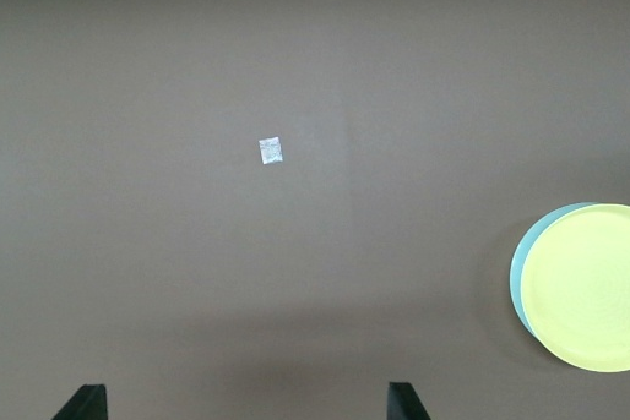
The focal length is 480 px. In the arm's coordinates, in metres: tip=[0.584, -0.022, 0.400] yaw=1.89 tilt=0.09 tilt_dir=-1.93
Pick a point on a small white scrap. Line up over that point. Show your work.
Small white scrap: at (269, 152)
Spot straight below the gripper: (293, 256)
Offset right in the picture ≈ -0.028 m
Offset up in the picture ≈ 0.124 m
Picture right, in the arm's axes = (cos(yaw), sin(yaw)) = (cos(1.89), sin(1.89)) = (-0.314, 0.949)
Picture up, in the arm's axes = (-sin(yaw), cos(yaw)) = (-0.949, -0.314)
Move = offset right × picture right + offset up × picture up = -0.028 × (-0.314, 0.949) + 0.124 × (-0.949, -0.314) = (-0.109, -0.066) m
Target = tip + move = (0.584, -0.022) + (-0.109, -0.066) = (0.475, -0.088) m
Distance to move = √((-0.109)² + (-0.066)²) = 0.127 m
Lined up to begin with (within 0.02 m)? 0.127 ≥ 0.02, so no
